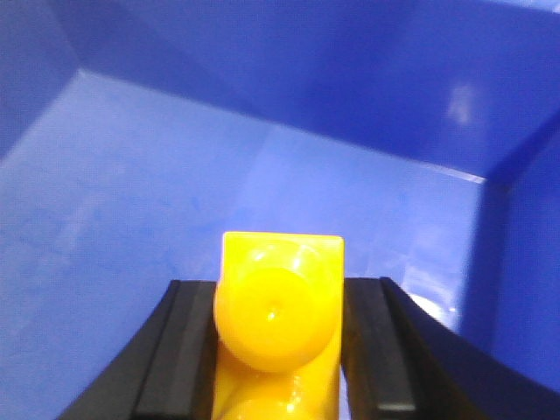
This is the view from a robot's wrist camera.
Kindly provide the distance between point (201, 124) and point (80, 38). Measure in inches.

5.6 inches

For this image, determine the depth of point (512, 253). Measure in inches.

12.3 inches

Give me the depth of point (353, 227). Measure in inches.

14.2 inches

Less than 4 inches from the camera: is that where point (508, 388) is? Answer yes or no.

yes

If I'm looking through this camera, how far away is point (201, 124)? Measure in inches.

16.6 inches

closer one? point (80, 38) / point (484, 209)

point (484, 209)

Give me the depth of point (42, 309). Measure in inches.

13.1 inches

